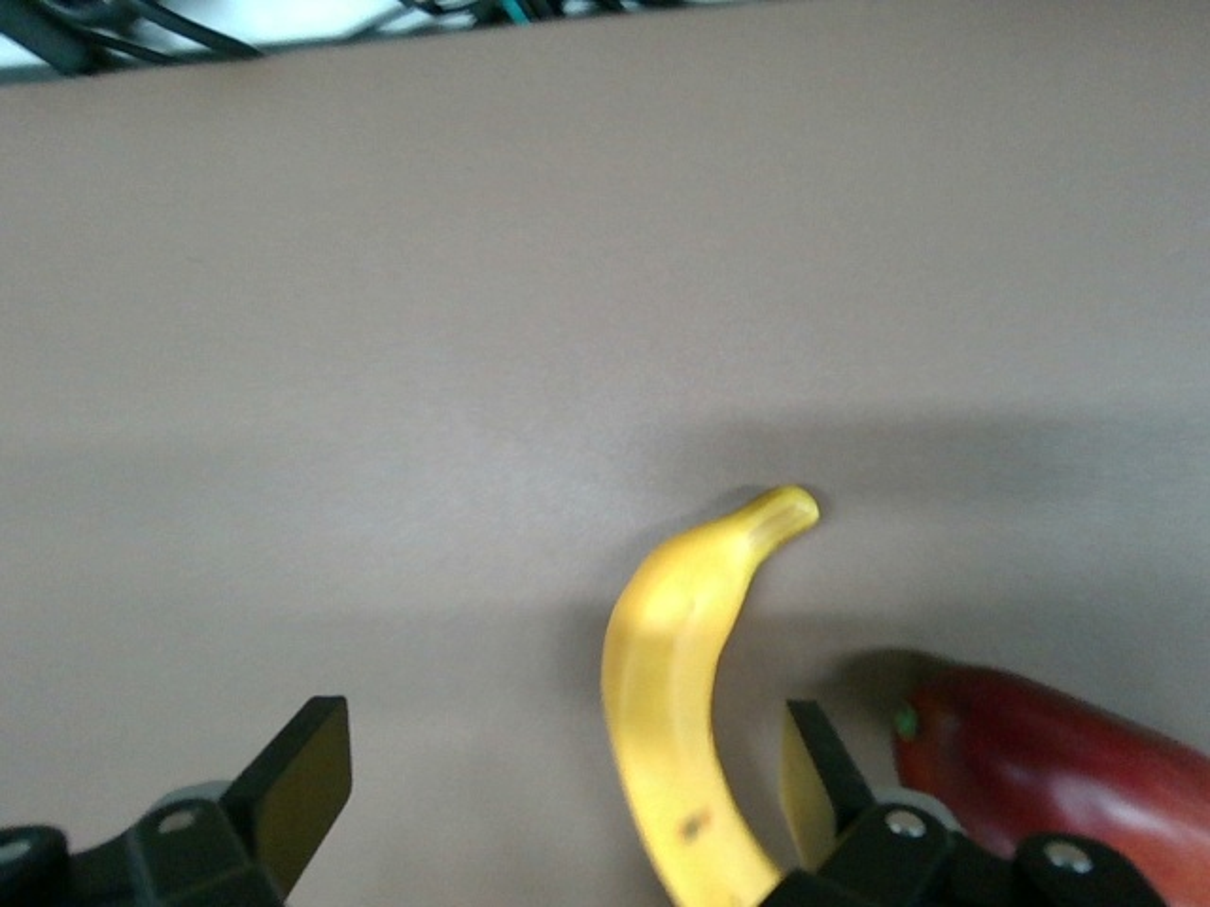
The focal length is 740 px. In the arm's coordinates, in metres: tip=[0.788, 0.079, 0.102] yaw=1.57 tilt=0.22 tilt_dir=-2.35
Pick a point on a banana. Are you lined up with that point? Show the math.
Banana: pixel (677, 609)
Going straight down, the gripper lands at: (611, 674)
Error right in the image ≈ 0.021 m
Error up in the image ≈ 0.020 m
Image right, in the arm's axes = (cos(yaw), sin(yaw)) = (cos(1.57), sin(1.57)) = (0.001, 1.000)
Image up, in the arm's axes = (-sin(yaw), cos(yaw)) = (-1.000, 0.001)
Move = error right · image right + error up · image up = 0.021 · (0.001, 1.000) + 0.020 · (-1.000, 0.001) = (-0.020, 0.021) m
Goal = tip + move = (0.788, 0.079) + (-0.020, 0.021) = (0.768, 0.100) m
Distance to move = √((-0.020)² + 0.021²) = 0.029 m
Lined up (within 0.02 m)? 0.029 ≥ 0.02, so no
